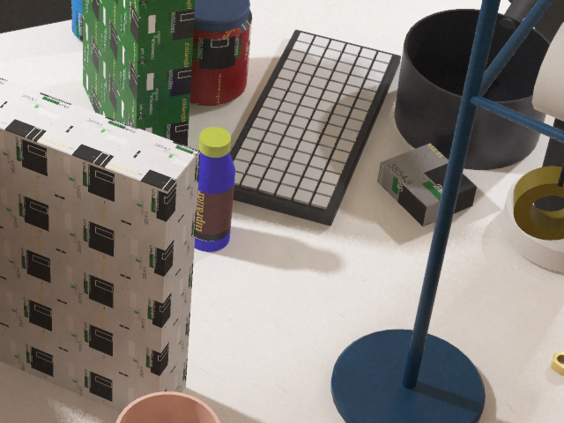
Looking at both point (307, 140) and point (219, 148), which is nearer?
point (219, 148)

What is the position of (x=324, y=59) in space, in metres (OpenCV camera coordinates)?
(0.049, -0.175, 1.717)

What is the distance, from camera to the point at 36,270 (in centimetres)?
126.0

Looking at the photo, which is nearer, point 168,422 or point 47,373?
point 168,422

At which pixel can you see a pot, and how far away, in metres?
[447,68], 1.727 metres

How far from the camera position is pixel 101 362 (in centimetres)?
129.9

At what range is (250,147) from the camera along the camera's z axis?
1.591m

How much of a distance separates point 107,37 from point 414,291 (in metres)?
0.402

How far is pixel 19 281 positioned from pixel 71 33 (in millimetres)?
536

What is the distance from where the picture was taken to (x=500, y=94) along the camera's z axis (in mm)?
1717

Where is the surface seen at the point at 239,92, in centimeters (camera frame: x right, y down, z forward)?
(-4.8, -13.3, 166.7)

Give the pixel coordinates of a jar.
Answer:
[220,50]

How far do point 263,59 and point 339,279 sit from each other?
36.3 centimetres

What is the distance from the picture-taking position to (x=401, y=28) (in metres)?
1.804

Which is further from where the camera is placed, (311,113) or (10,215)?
(311,113)

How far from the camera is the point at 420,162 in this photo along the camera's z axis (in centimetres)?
157.7

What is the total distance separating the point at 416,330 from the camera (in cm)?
131.3

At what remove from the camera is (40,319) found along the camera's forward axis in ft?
4.264

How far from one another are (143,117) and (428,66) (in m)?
0.400
